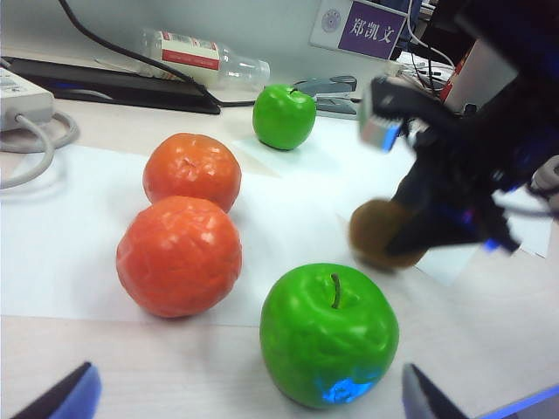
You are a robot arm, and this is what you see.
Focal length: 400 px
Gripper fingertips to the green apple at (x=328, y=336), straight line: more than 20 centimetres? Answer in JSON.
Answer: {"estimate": false}
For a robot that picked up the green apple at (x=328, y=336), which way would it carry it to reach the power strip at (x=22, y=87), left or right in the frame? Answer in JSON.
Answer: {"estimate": "left"}
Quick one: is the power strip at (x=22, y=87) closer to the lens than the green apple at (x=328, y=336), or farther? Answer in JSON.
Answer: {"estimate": "farther"}
